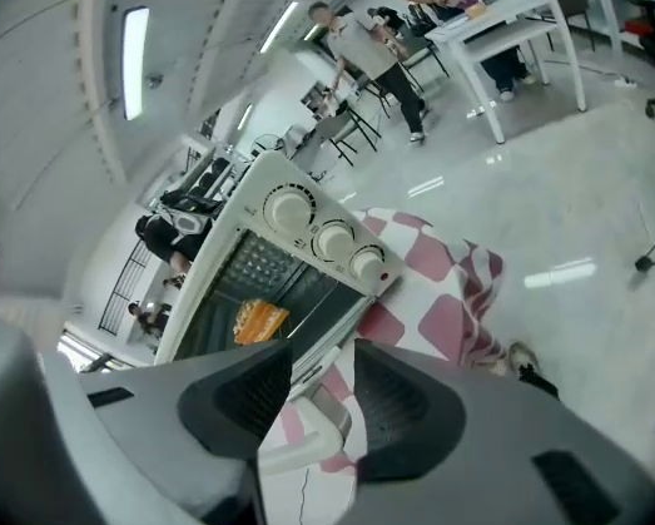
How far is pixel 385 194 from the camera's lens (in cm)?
172.3

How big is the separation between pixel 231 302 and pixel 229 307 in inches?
0.66

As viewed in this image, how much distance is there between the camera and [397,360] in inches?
2.92

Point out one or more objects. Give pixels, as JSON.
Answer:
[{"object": "handle", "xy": [306, 439]}]

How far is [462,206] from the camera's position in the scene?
3.382 ft

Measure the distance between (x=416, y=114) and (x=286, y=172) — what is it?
2329 mm

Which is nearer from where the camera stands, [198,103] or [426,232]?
[426,232]

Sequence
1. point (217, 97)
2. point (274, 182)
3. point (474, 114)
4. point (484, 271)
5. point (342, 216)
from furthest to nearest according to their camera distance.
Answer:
point (217, 97), point (474, 114), point (484, 271), point (342, 216), point (274, 182)

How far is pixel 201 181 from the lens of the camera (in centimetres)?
242.5

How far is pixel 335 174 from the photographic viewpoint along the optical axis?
2991mm

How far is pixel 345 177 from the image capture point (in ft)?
8.652

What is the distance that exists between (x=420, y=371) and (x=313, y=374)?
32.7 cm

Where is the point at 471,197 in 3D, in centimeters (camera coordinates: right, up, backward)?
(92.9, 39.9, -99.4)

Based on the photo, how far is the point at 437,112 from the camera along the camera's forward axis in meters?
1.544

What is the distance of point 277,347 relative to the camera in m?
0.095

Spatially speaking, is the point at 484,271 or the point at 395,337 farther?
the point at 484,271

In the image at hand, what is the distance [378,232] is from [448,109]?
2178mm

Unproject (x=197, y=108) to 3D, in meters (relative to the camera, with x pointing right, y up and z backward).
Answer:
(-2.547, 2.931, -2.501)
